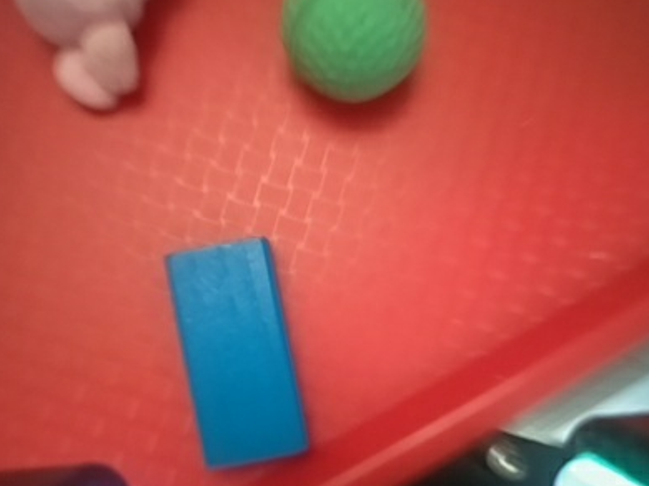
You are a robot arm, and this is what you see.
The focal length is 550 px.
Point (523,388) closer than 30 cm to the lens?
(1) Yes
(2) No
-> 1
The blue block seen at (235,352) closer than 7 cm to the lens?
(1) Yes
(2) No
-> 2
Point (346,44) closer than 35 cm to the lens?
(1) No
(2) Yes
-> 2
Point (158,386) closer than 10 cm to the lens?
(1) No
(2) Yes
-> 1
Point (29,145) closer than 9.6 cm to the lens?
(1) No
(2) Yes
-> 1
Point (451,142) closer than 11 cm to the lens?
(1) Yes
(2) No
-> 2
